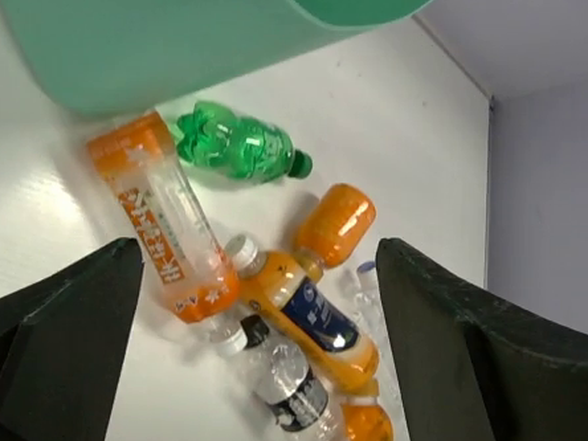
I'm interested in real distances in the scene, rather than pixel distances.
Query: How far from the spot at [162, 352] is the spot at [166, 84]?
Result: approximately 24 centimeters
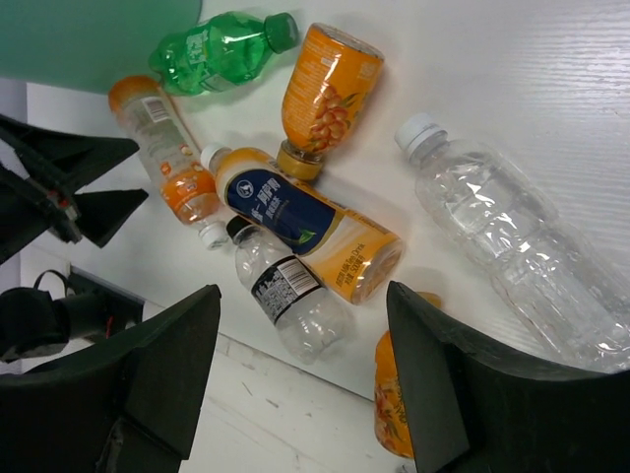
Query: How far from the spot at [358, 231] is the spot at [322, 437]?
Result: approximately 23 centimeters
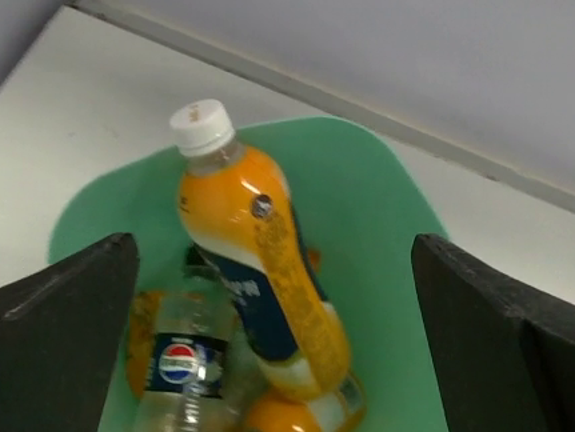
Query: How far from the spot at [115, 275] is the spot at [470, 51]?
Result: approximately 49 centimeters
